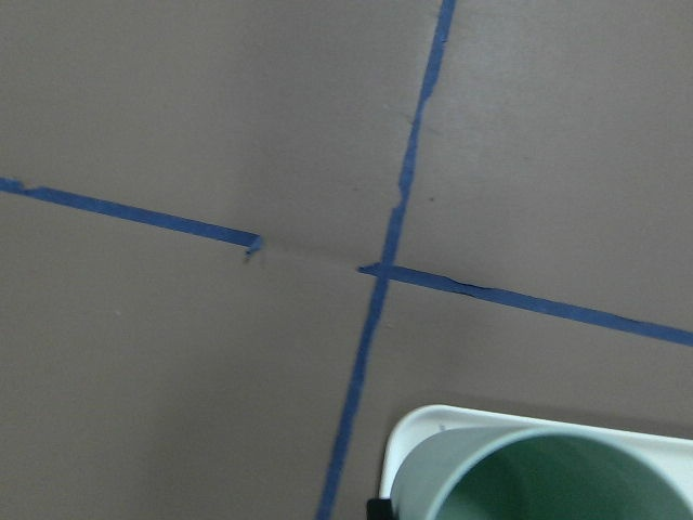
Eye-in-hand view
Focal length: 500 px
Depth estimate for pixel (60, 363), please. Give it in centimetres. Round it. I'd estimate 34 cm.
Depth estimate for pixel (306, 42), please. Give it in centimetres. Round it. I'd estimate 37 cm.
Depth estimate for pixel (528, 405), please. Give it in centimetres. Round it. I'd estimate 33 cm.
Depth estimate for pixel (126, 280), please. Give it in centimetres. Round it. I'd estimate 35 cm.
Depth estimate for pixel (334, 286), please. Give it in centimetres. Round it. I'd estimate 35 cm.
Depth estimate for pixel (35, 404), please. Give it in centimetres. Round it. I'd estimate 34 cm.
